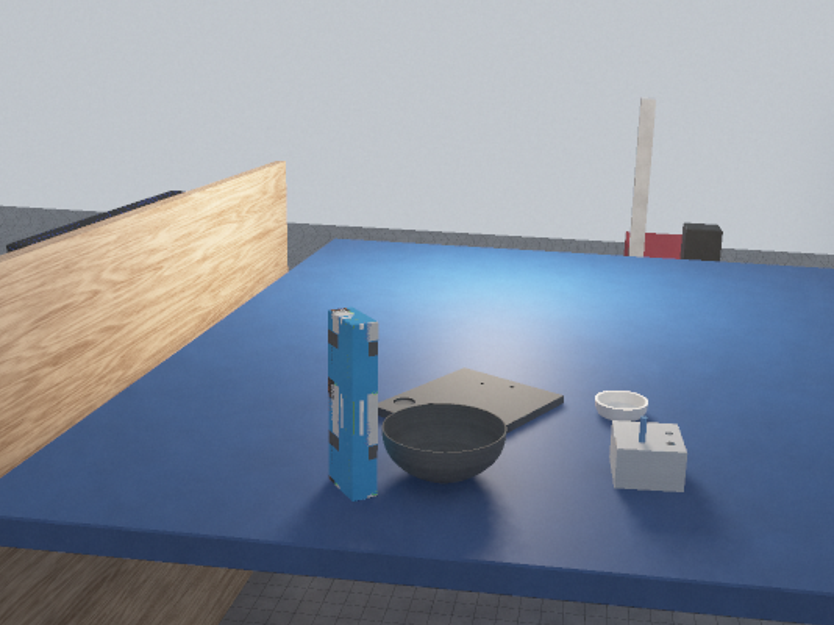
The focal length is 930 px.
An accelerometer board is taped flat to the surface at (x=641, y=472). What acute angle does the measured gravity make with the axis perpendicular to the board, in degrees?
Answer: roughly 90 degrees
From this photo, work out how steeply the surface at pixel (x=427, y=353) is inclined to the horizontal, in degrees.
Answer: roughly 0 degrees
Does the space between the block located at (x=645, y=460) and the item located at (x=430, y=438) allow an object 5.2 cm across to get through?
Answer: yes
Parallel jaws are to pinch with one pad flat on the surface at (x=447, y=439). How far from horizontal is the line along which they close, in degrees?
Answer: roughly 48 degrees
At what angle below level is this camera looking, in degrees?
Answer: roughly 16 degrees
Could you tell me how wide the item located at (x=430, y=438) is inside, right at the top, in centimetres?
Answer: roughly 11.7 cm
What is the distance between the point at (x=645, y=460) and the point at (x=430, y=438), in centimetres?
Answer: roughly 21.8 cm
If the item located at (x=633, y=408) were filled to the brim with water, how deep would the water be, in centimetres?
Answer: roughly 1.3 cm
